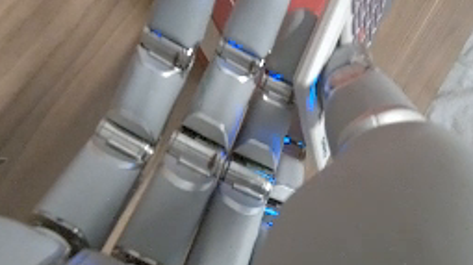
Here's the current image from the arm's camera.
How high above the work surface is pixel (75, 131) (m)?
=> 0.000
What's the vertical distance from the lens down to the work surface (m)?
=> 0.179
